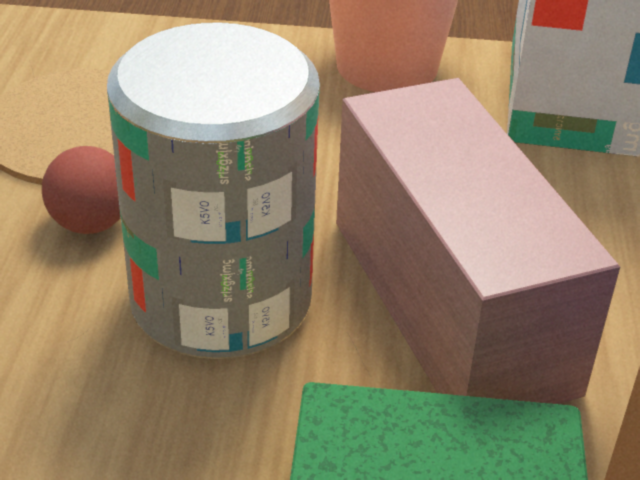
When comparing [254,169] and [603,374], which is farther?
[603,374]

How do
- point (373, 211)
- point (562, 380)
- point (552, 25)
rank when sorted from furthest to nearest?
point (552, 25) > point (373, 211) > point (562, 380)

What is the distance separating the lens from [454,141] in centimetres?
43.6

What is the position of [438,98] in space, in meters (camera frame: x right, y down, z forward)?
(0.049, -0.058, 0.459)

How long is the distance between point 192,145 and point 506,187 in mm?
121

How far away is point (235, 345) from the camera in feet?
1.399

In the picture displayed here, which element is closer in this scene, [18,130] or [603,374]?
[603,374]

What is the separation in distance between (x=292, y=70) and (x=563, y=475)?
16.4cm

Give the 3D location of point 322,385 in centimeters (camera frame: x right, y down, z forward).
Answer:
(0.1, 5.0, 38.7)

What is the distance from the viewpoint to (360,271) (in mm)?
477

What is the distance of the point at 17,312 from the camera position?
1.483ft

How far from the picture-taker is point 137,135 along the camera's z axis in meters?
0.373

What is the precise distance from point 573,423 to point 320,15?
214.2 centimetres

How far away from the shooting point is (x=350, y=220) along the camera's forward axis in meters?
0.480

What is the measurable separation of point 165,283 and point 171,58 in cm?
8.2

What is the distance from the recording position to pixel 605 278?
38.4 centimetres

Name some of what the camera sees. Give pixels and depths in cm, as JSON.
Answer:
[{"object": "ball", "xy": [82, 190], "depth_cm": 46.5}]

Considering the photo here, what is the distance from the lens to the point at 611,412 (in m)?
0.421
